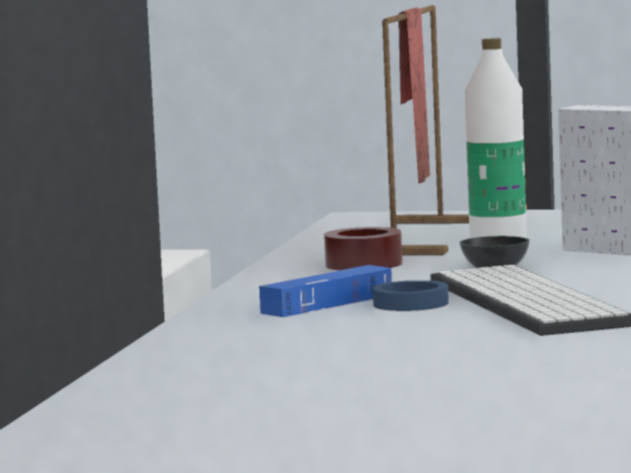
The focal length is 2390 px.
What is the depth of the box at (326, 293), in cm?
323.4
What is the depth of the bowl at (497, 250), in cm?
341.4
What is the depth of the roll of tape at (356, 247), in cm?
347.6
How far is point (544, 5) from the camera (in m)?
4.909
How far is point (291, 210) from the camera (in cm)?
689.2
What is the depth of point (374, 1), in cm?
660.7
